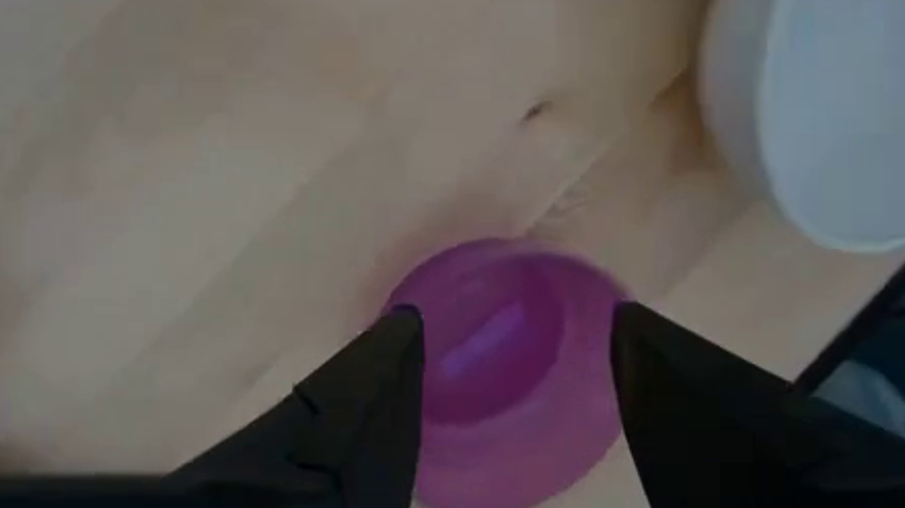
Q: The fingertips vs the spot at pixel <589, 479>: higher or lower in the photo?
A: Higher.
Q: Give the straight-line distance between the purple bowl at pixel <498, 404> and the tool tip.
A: About 20.5 cm.
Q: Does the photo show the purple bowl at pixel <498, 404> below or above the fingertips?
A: Below.
